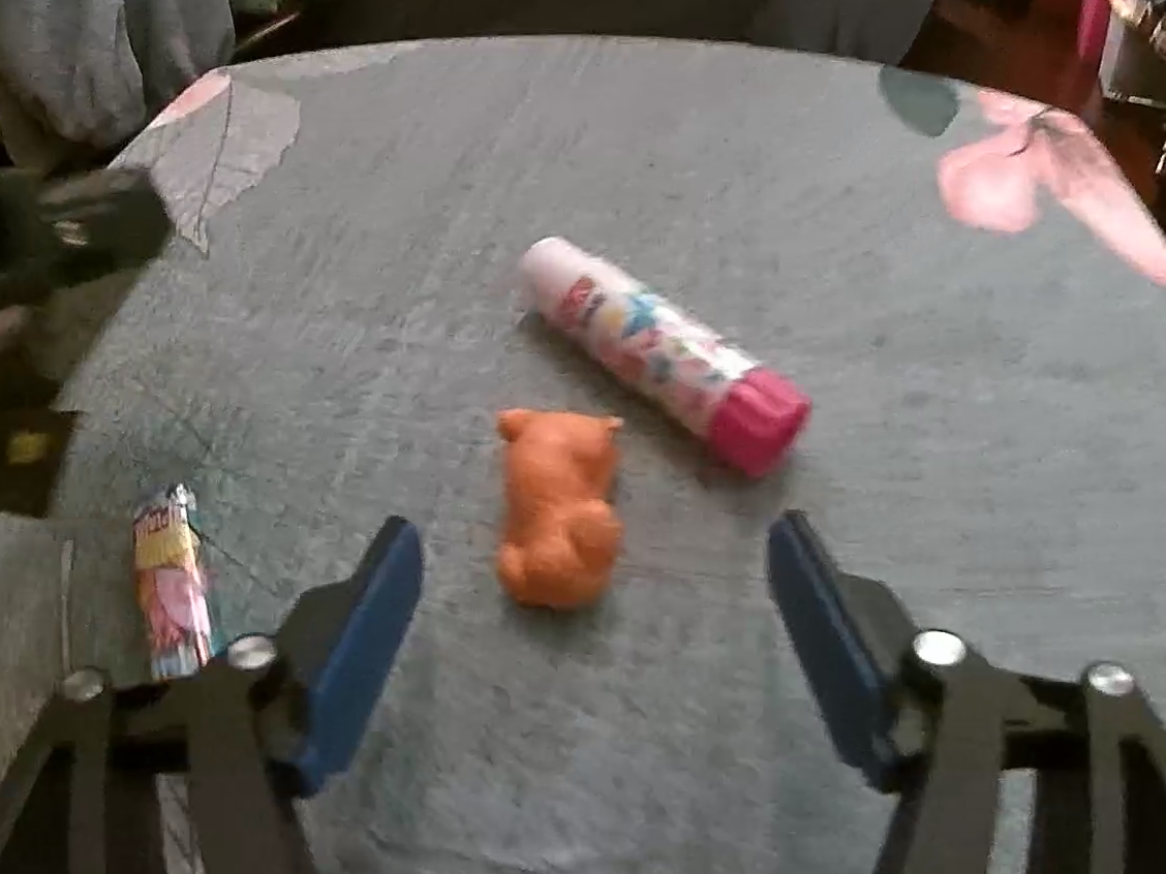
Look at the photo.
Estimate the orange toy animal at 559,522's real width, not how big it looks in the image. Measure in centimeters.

Probably around 2.3 centimeters.

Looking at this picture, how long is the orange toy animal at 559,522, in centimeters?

It's about 4.2 centimeters long.

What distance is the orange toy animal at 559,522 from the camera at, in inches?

The camera is 4.8 inches from the orange toy animal at 559,522.

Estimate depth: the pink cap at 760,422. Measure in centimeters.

It's roughly 13.4 centimeters from the lens.

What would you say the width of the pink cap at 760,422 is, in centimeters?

About 1.8 centimeters, judging by the image.

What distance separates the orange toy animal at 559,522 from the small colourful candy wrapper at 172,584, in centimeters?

Approximately 9.8 centimeters.

